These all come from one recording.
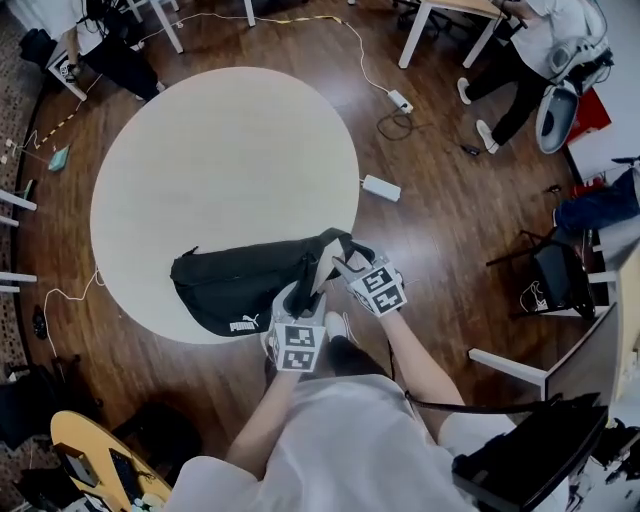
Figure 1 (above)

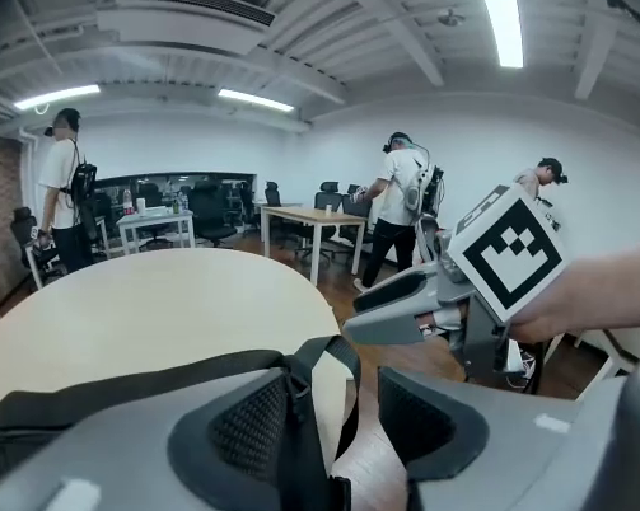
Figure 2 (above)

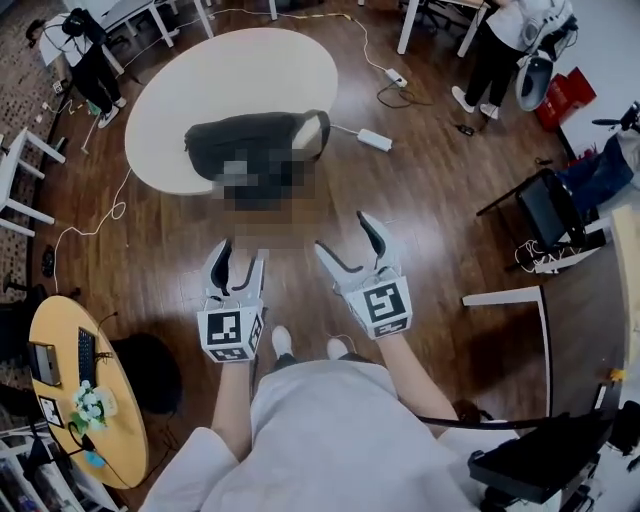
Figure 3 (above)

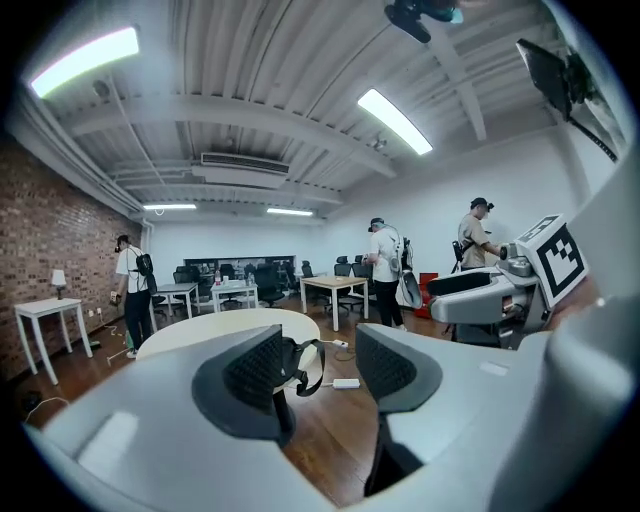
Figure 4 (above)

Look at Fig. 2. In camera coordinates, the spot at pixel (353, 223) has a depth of 2.12 m.
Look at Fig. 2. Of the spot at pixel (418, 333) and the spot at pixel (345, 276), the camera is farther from the spot at pixel (345, 276).
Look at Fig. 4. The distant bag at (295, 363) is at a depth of 0.45 m.
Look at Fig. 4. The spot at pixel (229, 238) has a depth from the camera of 4.16 m.
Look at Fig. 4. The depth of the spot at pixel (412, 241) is 2.64 m.
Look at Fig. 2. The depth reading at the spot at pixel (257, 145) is 4.03 m.
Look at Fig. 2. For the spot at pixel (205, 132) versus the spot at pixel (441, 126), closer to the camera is the spot at pixel (441, 126).
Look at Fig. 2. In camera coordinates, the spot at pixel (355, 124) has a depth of 3.04 m.
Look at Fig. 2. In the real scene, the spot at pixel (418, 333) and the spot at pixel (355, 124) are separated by 3.79 m, point to point.
